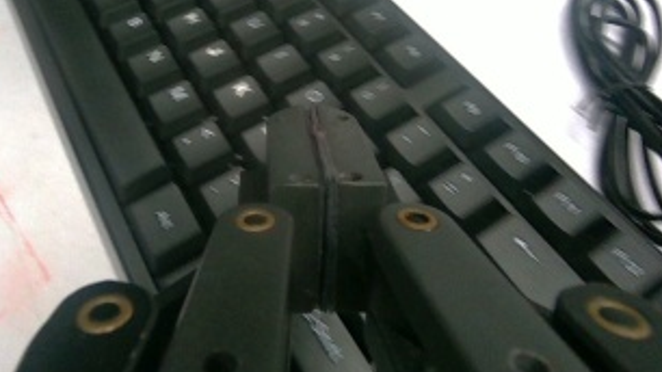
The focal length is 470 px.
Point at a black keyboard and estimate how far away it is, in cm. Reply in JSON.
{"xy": [204, 18], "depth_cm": 17.3}
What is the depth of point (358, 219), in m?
0.077
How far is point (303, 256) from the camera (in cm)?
7.8
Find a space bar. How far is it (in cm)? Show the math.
Location: (124, 143)
Edges: (70, 89), (113, 67)
Size in the image = √((113 - 70)² + (89 - 67)²) = 48 px
Actual size ≈ 1.6 cm
Depth = focal length × actual size / size in the image = 470 × 1.6 / 48 = 15.7 cm
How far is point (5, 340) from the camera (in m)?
0.131
